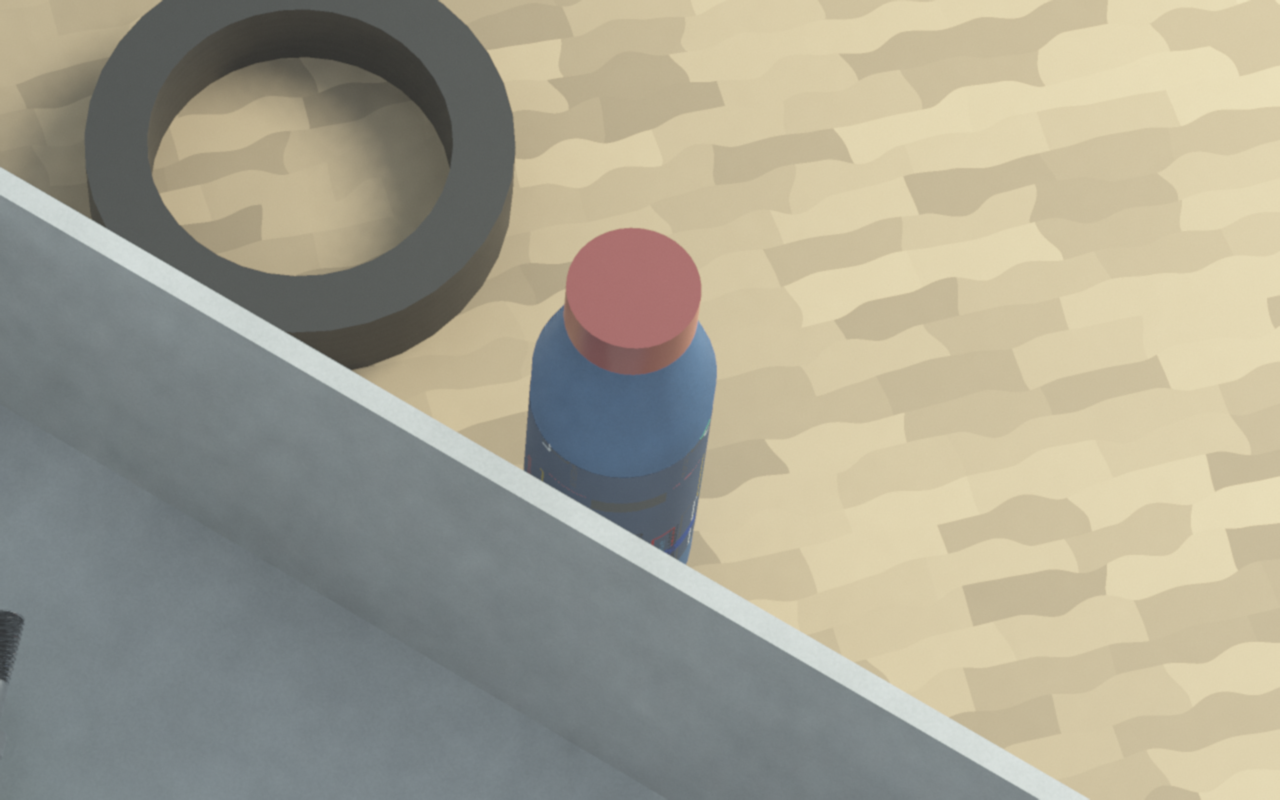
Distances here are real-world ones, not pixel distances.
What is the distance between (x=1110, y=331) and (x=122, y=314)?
10.42 inches

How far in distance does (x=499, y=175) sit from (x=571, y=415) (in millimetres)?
126

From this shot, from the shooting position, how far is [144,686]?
44.45 inches

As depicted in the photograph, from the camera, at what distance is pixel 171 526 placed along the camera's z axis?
114.8cm

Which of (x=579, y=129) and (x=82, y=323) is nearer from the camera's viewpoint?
(x=82, y=323)

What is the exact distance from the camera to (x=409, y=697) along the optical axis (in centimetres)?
113.2

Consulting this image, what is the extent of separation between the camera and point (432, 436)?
3.388 feet

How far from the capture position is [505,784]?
3.685 feet

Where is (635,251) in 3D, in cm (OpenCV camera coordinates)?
(-0.1, -3.3, 104.3)

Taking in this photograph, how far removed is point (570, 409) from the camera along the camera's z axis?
106.1 centimetres

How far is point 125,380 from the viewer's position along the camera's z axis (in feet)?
3.613

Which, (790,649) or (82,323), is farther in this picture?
(82,323)

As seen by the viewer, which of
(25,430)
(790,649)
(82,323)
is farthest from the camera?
(25,430)

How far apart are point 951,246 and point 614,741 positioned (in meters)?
0.170

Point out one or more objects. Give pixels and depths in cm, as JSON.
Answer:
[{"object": "bottle", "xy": [626, 388], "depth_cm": 105.0}]

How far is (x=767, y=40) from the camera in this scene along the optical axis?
48.08 inches

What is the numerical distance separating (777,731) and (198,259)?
205 millimetres

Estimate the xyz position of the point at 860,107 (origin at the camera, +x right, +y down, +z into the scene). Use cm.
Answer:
(5.7, -7.5, 121.4)
